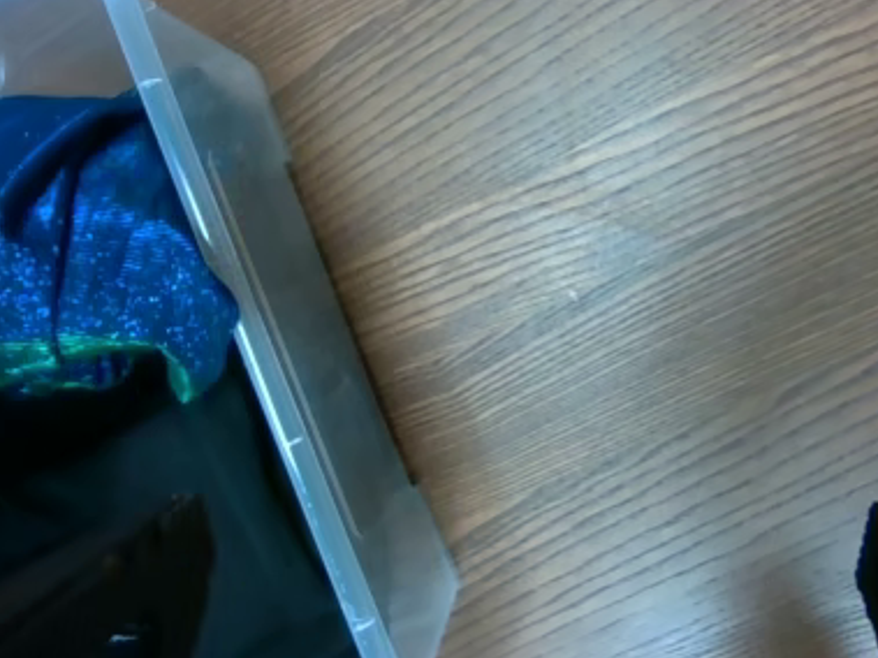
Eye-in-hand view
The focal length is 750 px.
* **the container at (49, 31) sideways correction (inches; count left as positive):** 9
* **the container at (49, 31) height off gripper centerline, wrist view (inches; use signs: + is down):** -1
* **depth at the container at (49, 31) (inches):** 14
